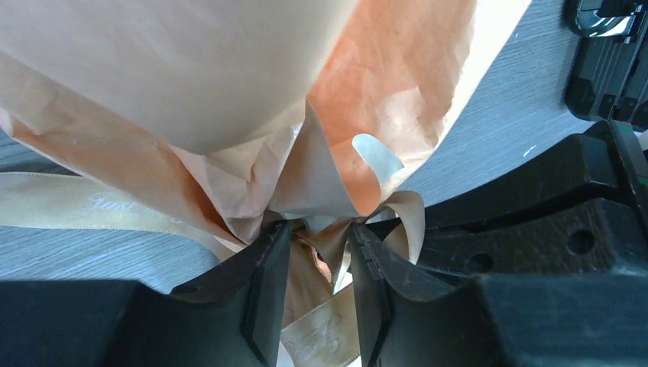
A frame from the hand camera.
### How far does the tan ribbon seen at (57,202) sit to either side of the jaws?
left by 11.4 centimeters

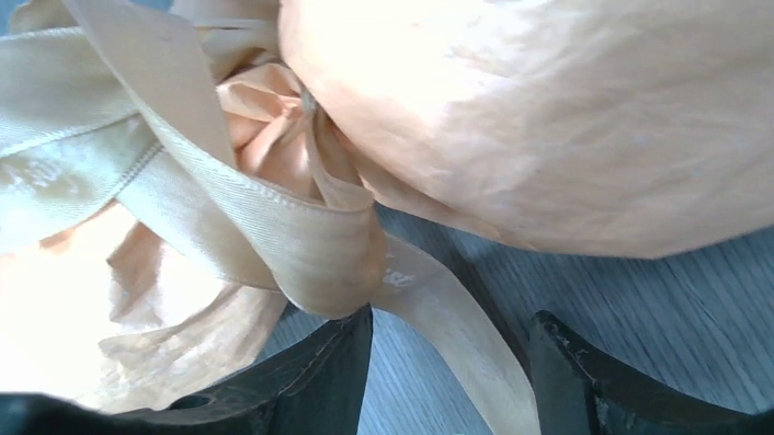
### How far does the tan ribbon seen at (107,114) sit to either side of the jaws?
left by 7.2 centimeters

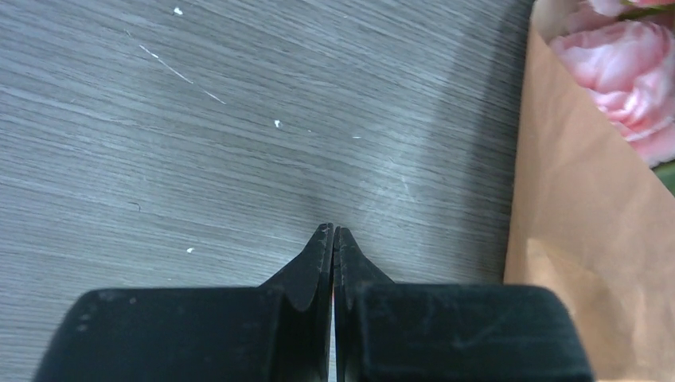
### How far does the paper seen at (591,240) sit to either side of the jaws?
right by 9.5 centimeters

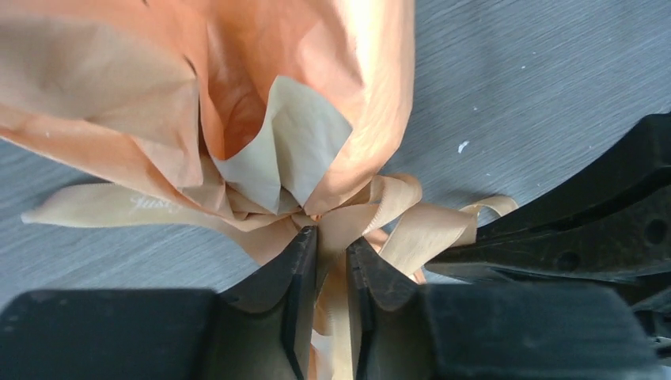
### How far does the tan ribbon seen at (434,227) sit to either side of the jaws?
right by 4.6 centimeters

